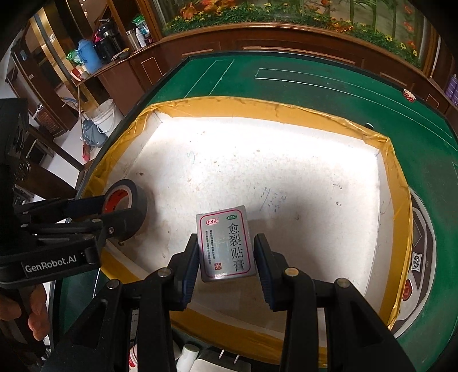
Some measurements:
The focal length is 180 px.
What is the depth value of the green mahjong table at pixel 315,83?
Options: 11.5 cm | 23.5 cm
23.5 cm
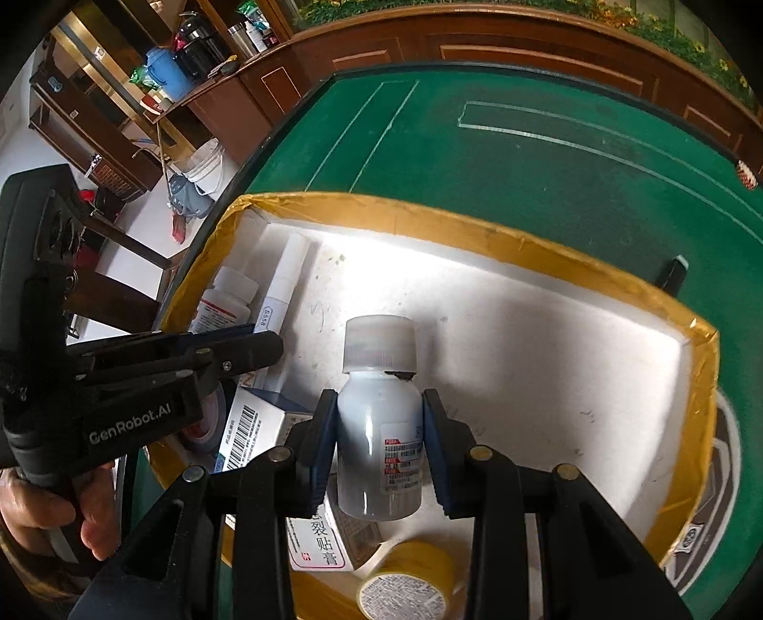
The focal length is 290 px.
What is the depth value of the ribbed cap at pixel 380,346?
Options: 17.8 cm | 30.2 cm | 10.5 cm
10.5 cm
